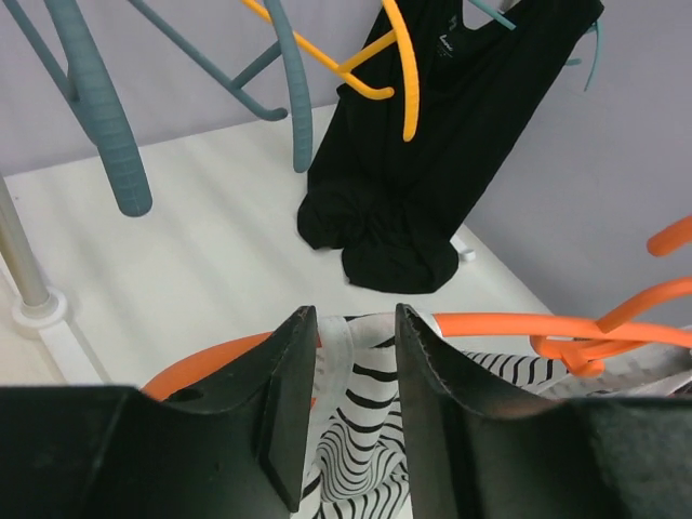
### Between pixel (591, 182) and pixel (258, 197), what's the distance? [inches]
22 inches

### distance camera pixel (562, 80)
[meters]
0.66 meters

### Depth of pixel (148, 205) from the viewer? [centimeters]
20 centimeters

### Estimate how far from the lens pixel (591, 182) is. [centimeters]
69 centimeters

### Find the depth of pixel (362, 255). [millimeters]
701 millimeters

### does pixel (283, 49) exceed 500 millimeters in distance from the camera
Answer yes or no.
No

